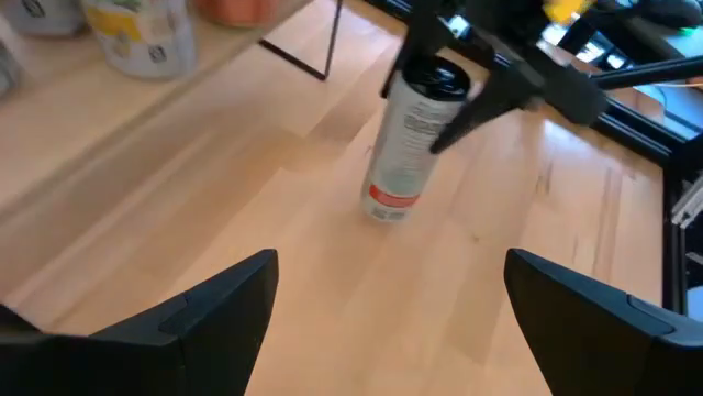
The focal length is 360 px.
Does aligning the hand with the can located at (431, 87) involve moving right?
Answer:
yep
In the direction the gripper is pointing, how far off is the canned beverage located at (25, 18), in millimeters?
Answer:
141mm or so.
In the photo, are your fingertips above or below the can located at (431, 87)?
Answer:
The fingertips appear below the can located at (431, 87) in the photo.
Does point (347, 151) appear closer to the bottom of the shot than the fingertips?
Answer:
Nope.
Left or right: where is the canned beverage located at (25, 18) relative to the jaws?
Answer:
Left, that's it.
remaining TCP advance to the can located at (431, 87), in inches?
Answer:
Approx. 6.3in.
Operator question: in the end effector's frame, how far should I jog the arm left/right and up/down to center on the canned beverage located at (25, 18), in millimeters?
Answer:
Move 210mm left and 87mm up.
